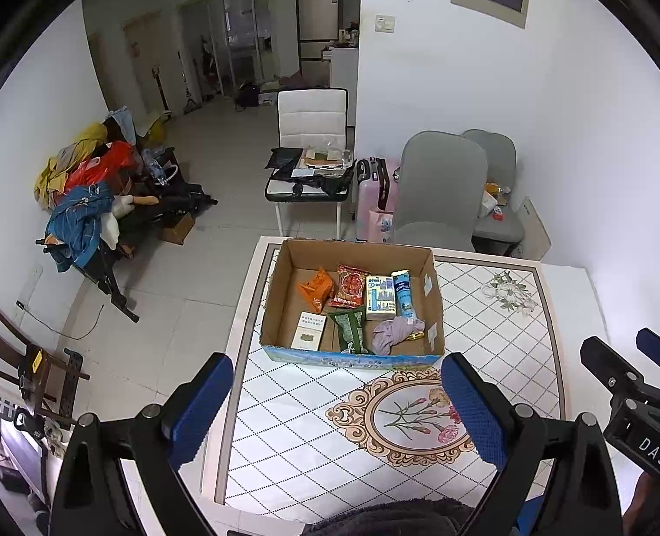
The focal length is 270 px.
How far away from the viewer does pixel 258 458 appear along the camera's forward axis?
0.414 meters

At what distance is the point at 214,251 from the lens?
1659 mm

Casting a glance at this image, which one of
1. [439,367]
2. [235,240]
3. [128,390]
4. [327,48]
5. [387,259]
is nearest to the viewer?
[439,367]

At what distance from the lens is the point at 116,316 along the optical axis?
53.76 inches

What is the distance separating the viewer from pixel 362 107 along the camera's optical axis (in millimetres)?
1202

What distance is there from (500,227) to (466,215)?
0.285m

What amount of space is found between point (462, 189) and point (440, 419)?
0.915 m

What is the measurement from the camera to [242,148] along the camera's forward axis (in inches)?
97.57

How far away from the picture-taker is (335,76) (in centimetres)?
197.4

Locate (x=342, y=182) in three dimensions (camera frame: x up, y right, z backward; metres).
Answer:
(0.430, 0.063, -1.296)

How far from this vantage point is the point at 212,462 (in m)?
0.397

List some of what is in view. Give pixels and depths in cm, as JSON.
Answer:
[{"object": "flower medallion", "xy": [410, 417], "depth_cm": 46.0}, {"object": "cardboard box", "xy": [290, 261], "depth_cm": 63.9}, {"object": "table", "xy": [507, 330], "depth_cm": 55.6}, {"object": "pink suitcase", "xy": [377, 187], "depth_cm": 126.0}]

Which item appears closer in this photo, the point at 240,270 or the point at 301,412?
the point at 301,412

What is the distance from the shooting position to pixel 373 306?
1.813ft

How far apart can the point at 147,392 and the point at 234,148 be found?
2.379m

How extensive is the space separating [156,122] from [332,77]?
241.6 cm

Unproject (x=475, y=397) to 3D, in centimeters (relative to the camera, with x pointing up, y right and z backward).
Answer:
(-4.5, 5.1, -7.5)

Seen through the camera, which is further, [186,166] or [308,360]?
[186,166]
